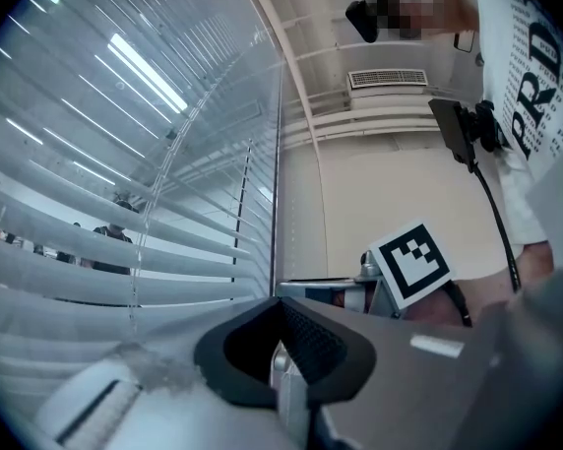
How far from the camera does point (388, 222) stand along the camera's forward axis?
1386 mm

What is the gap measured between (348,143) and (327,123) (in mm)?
559

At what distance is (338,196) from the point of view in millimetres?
1634

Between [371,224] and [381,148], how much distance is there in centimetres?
115.1

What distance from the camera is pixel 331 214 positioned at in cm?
158.3

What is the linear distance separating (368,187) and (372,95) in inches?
42.66

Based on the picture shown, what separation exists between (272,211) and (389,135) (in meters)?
2.541

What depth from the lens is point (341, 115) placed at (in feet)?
4.431

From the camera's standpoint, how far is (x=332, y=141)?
6.403 feet

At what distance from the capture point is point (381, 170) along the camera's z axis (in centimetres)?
158.2

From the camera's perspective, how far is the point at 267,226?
0.728 ft

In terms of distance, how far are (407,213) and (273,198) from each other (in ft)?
5.849

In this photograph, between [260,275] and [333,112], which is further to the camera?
[333,112]

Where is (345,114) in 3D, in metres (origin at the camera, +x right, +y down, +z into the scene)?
(0.727, -1.211, 1.334)

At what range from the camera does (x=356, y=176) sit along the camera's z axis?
1650mm

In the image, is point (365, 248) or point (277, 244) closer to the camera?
point (277, 244)

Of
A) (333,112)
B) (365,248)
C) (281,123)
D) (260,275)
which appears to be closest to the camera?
(260,275)

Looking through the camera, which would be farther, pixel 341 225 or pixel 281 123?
pixel 341 225

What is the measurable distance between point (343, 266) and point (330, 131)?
1529 mm

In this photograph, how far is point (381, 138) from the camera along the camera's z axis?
1.732 meters

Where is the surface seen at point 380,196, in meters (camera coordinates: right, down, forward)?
(1.119, -0.312, 1.492)

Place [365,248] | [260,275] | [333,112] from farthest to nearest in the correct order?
1. [333,112]
2. [365,248]
3. [260,275]

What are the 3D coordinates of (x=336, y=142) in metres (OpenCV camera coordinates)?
(0.809, -1.202, 1.927)
